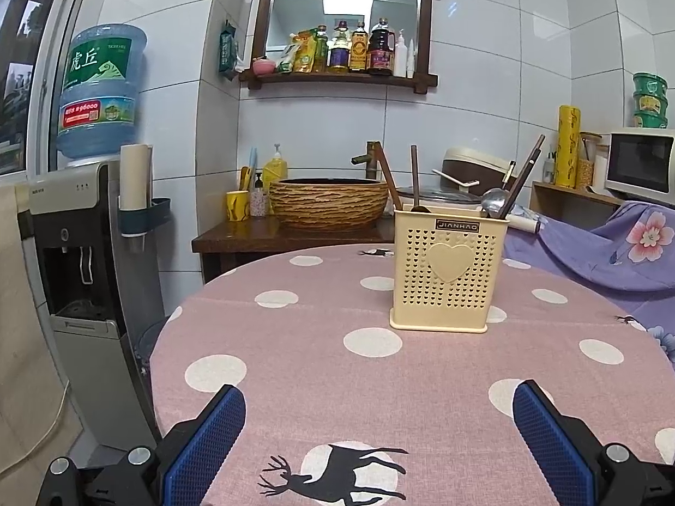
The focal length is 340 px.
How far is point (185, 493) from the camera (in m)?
0.064
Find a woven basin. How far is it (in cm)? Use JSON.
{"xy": [312, 203], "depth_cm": 89.2}
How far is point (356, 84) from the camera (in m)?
1.147
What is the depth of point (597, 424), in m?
0.258
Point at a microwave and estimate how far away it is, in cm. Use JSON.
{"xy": [651, 164], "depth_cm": 76.3}
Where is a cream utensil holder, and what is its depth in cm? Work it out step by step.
Location: (449, 250)
Endpoints: (395, 266), (497, 272)
Size in pixels = sqrt((497 - 395)^2 + (272 - 266)^2) = 102 px
True size: about 12.9 cm
Depth = focal length * true size / size in pixels = 340 * 12.9 / 102 = 43.0 cm
